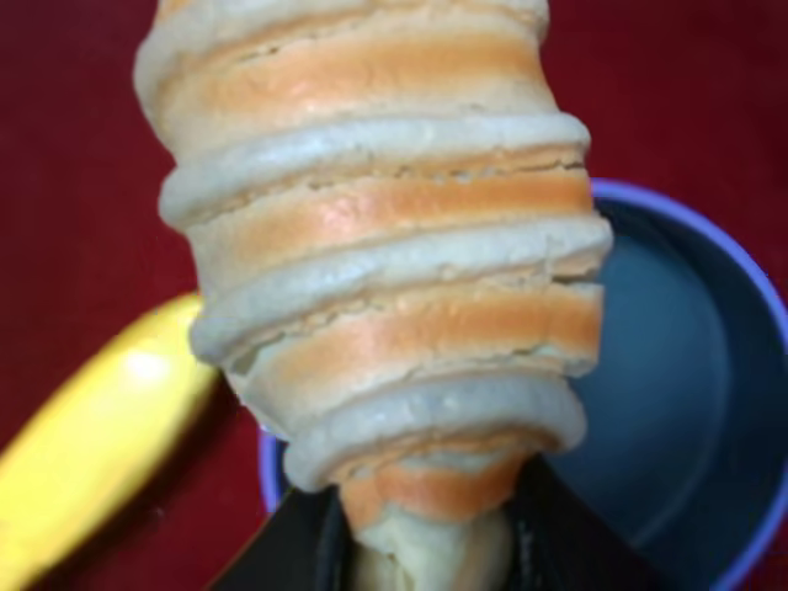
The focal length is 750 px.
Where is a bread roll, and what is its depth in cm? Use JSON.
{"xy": [376, 193], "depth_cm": 8.5}
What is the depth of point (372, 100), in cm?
8.7
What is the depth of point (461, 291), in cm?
8.6
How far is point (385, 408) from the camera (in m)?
0.08
